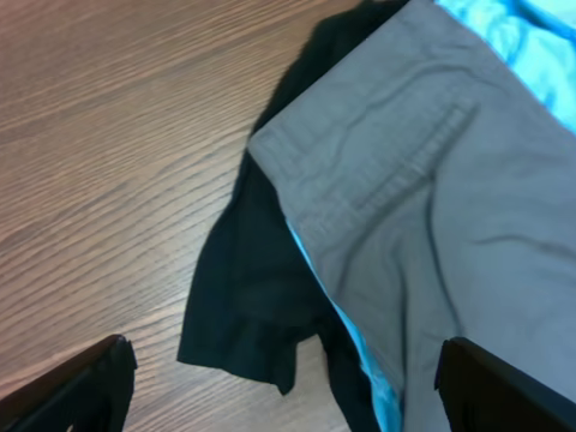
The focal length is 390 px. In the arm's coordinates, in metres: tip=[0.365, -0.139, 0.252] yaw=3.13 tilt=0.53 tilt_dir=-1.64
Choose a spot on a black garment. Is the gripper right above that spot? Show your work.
Black garment: pixel (255, 288)
Going straight down, the gripper lands at: (279, 283)
Offset right in the image ≈ -0.020 m
Offset up in the image ≈ -0.004 m
Image right, in the arm's axes = (cos(yaw), sin(yaw)) = (cos(3.13), sin(3.13)) = (-1.000, 0.012)
Image up, in the arm's axes = (-sin(yaw), cos(yaw)) = (-0.012, -1.000)
Move = offset right * image right + offset up * image up = -0.020 * (-1.000, 0.012) + (-0.004) * (-0.012, -1.000) = (0.020, 0.004) m
Target = tip + move = (0.365, -0.139) + (0.020, 0.004) = (0.385, -0.135) m
Distance to move = sqrt(0.020^2 + 0.004^2) = 0.02040 m
Lined up (within 0.02 m)? 0.02040 >= 0.02, so no
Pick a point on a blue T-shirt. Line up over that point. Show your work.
Blue T-shirt: pixel (553, 60)
Going straight down, the gripper lands at: (279, 283)
Offset right in the image ≈ 0.240 m
Offset up in the image ≈ 0.193 m
Image right, in the arm's axes = (cos(yaw), sin(yaw)) = (cos(3.13), sin(3.13)) = (-1.000, 0.012)
Image up, in the arm's axes = (-sin(yaw), cos(yaw)) = (-0.012, -1.000)
Move = offset right * image right + offset up * image up = 0.240 * (-1.000, 0.012) + 0.193 * (-0.012, -1.000) = (-0.242, -0.190) m
Target = tip + move = (0.365, -0.139) + (-0.242, -0.190) = (0.123, -0.329) m
Distance to move = sqrt((-0.242)^2 + (-0.190)^2) = 0.308 m
Already lined up (within 0.02 m)? 0.308 >= 0.02, so no
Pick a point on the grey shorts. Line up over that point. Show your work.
Grey shorts: pixel (481, 216)
Going straight down, the gripper lands at: (279, 283)
Offset right in the image ≈ 0.168 m
Offset up in the image ≈ 0.056 m
Image right, in the arm's axes = (cos(yaw), sin(yaw)) = (cos(3.13), sin(3.13)) = (-1.000, 0.012)
Image up, in the arm's axes = (-sin(yaw), cos(yaw)) = (-0.012, -1.000)
Move = offset right * image right + offset up * image up = 0.168 * (-1.000, 0.012) + 0.056 * (-0.012, -1.000) = (-0.169, -0.054) m
Target = tip + move = (0.365, -0.139) + (-0.169, -0.054) = (0.196, -0.193) m
Distance to move = sqrt((-0.169)^2 + (-0.054)^2) = 0.177 m
Already lined up (within 0.02 m)? 0.177 >= 0.02, so no
